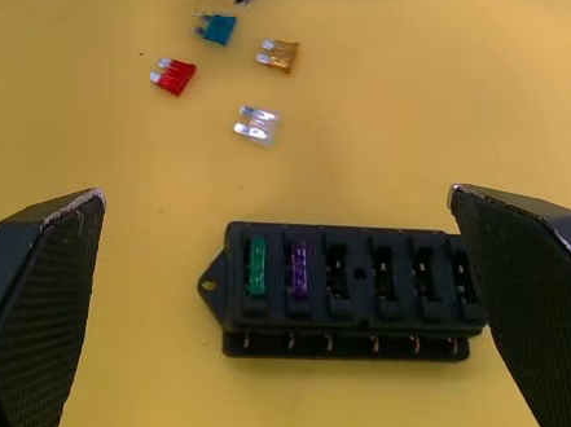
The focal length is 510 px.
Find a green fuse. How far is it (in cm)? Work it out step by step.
Location: (257, 267)
Edges: (257, 238), (257, 295)
Apparent size = 295 − 238 = 57 px
True size ≈ 2.1 cm
Distance from the camera = focal length × true size ÷ apparent size = 510 × 2.1 ÷ 57 = 18.8 cm
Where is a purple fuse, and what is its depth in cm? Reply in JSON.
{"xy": [298, 267], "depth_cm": 18.3}
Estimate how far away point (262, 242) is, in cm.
18.8
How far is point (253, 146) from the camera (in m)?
0.235
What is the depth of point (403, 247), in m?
0.188
